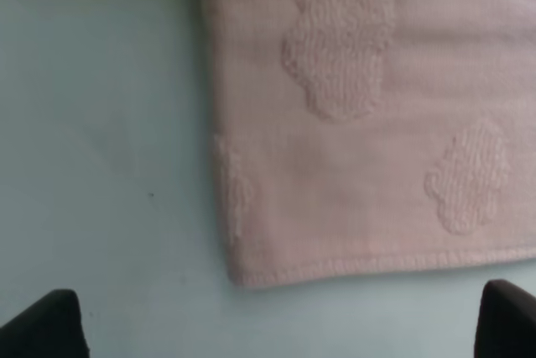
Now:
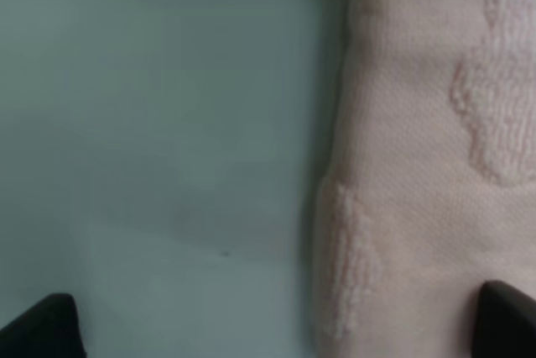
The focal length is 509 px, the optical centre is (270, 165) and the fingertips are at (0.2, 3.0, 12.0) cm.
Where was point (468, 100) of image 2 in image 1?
[296, 66]
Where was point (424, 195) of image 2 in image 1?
[278, 136]
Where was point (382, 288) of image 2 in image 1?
[256, 205]
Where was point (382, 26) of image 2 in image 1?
[220, 21]
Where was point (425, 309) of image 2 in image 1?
[293, 218]
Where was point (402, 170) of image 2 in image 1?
[257, 119]
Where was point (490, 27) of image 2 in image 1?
[301, 13]
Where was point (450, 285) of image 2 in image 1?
[309, 199]
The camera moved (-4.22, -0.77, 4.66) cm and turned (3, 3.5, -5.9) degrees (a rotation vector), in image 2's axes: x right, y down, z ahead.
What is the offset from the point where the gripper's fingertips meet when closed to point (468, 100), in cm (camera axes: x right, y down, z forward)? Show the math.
Match in image 1: (296, 66)
Lens distortion: small
Without the rotation = (296, 66) rotated by (-3, -3.5, 5.9) degrees = (273, 95)
Disparity in x = 273 - 468 = -195 px
Pixels from centre = 273 - 270 = 3 px
Depth = (focal length * move right - pixels from centre * move ahead) / disparity = (509 * (-4.22) - 3 * 4.66) / (-195) = (-2147.98 - 13.98) / (-195) = -2161.96 / (-195) = 11.1 cm
Right of the camera = (x - centre x) * depth / focal length = (468 - 270) * 11.1 / 509 = 4.3 cm
Down from the camera = (y - centre y) * depth / focal length = (100 - 165) * 11.1 / 509 = -1.4 cm
Offset = (right, down, depth) - fingertips = (4.3, -1.4, 11.1) - (0.2, 3.0, 12.0) = (4.1, -4.4, -0.9) cm
Between the fingers? no
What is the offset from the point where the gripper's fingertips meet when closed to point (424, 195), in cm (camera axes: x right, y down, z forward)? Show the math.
Match in image 1: (278, 136)
Lens distortion: small
Without the rotation = (278, 136) rotated by (-3, -3.5, 5.9) degrees = (249, 162)
Disparity in x = 249 - 424 = -175 px
Pixels from centre = 249 - 270 = -21 px
Depth = (focal length * move right - pixels from centre * move ahead) / disparity = (509 * (-4.22) - (-21) * 4.66) / (-175) = (-2147.98 - (-97.86)) / (-175) = -2050.12 / (-175) = 11.7 cm
Right of the camera = (x - centre x) * depth / focal length = (424 - 270) * 11.7 / 509 = 3.5 cm
Down from the camera = (y - centre y) * depth / focal length = (195 - 165) * 11.7 / 509 = 0.7 cm
Offset = (right, down, depth) - fingertips = (3.5, 0.7, 11.7) - (0.2, 3.0, 12.0) = (3.3, -2.3, -0.3) cm
Between the fingers? no
